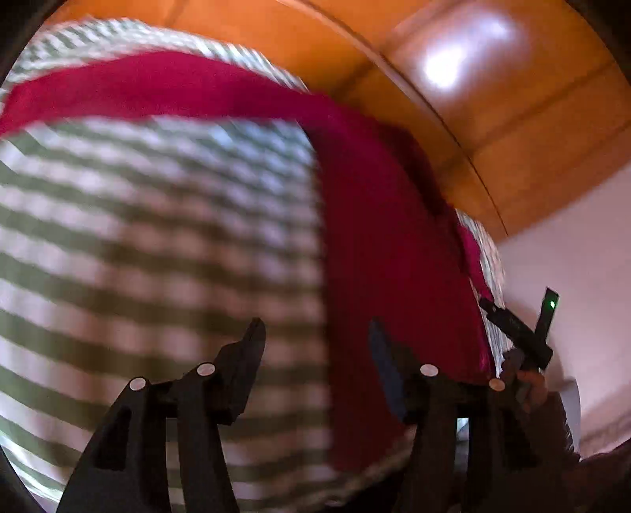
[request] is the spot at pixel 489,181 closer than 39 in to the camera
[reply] Yes
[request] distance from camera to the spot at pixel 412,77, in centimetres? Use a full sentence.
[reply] The depth of the spot at pixel 412,77 is 35.0 cm.
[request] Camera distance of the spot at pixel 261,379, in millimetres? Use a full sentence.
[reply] The spot at pixel 261,379 has a depth from the camera of 127 mm.
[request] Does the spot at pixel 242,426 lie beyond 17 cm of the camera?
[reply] No
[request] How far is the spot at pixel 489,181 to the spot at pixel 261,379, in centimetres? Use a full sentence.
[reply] A straight line from the spot at pixel 489,181 to the spot at pixel 261,379 would be 80.7 cm long.
